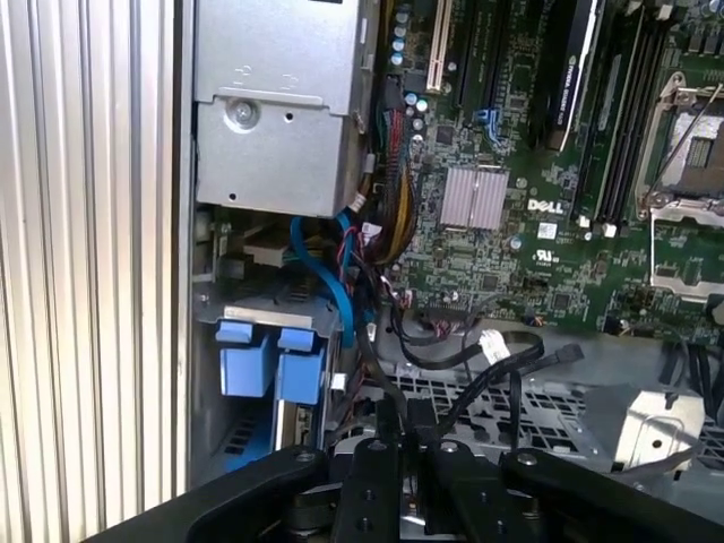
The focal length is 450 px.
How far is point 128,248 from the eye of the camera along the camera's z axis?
38.1 centimetres

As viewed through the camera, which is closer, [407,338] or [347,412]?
[347,412]

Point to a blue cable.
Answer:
(335, 283)

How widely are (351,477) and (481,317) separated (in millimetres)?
275

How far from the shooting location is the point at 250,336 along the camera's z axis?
0.221 meters

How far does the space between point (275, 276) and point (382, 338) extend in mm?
134

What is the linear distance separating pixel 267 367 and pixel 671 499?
0.282 metres

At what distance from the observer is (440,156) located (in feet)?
1.070

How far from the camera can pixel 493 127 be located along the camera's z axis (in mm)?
308

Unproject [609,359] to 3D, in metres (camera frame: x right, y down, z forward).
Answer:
(0.203, 0.068, 0.366)

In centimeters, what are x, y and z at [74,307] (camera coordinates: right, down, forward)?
(-25.9, 2.7, 39.8)

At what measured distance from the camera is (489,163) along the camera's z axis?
0.325 metres

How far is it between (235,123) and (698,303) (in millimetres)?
361

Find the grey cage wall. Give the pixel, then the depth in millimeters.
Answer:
(272, 312), 221 millimeters

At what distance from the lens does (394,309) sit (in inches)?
14.07

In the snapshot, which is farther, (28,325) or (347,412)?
(28,325)

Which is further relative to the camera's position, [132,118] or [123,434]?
[123,434]

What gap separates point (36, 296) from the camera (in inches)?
15.64

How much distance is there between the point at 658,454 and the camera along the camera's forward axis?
28.5 centimetres
